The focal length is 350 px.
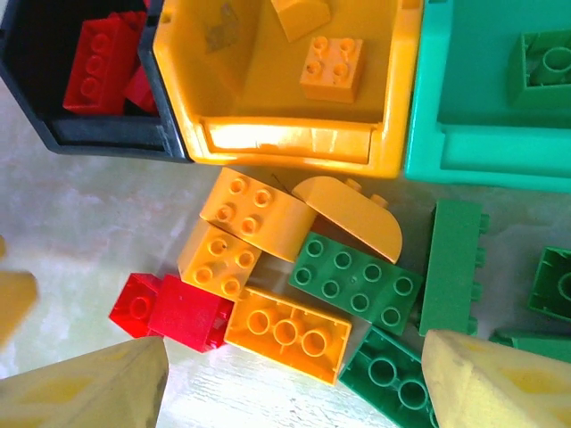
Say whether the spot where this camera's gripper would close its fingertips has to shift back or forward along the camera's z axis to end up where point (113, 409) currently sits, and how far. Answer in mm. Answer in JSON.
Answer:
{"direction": "back", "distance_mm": 25}

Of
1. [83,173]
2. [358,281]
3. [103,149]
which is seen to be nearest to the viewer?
[358,281]

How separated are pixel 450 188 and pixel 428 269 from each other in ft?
0.190

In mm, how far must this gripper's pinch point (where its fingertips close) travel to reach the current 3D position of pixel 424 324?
86

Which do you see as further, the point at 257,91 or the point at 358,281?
the point at 257,91

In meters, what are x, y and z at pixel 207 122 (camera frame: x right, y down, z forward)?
(-0.044, -0.050, 0.190)

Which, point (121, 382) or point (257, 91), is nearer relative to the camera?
point (121, 382)

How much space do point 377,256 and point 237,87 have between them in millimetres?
140

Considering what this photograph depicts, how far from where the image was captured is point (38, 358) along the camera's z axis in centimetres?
25.3

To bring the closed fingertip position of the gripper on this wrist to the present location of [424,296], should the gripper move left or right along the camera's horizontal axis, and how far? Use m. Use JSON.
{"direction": "right", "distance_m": 0.060}

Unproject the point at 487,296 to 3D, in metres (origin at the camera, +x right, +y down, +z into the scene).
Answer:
(0.103, 0.042, 0.177)

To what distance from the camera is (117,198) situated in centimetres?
25.9

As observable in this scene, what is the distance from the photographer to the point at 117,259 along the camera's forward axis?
24.9 cm

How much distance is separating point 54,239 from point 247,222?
7.30 inches

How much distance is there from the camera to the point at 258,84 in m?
0.234

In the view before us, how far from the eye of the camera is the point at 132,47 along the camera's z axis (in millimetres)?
239

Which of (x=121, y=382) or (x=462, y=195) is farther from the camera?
(x=462, y=195)

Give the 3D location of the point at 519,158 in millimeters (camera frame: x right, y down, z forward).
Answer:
(100, -24, 149)

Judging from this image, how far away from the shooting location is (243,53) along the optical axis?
0.228m

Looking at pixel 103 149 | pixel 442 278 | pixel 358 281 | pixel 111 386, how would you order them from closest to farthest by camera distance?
pixel 111 386 → pixel 442 278 → pixel 358 281 → pixel 103 149

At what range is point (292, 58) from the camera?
0.231 meters

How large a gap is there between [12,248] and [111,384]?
0.288 metres

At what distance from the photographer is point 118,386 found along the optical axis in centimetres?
7.0

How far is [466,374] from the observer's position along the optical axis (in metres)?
0.071

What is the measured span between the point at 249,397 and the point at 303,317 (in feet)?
0.209

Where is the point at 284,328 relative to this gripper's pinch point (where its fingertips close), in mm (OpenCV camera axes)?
(-4, 25, 93)

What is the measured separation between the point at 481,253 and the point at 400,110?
75mm
